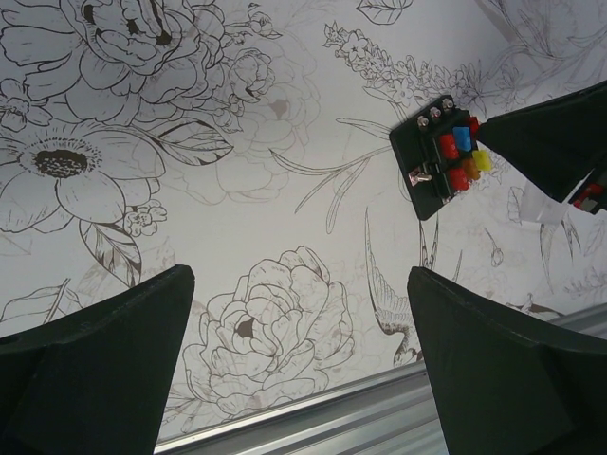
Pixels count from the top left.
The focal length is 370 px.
The yellow fuse @ <481, 156>: nearer than 11 centimeters to the end effector's fingertips? Yes or no?
no
How far does the blue fuse @ <462, 136> sit to either side of the jaws? Measure in cm. A rough figure will do.
13 centimeters right.
Quick check: fingertips to the blue fuse @ <462, 136>, along the approach axis, how far? Measure in cm. A rough figure will do.
16 centimeters from the fingertips.
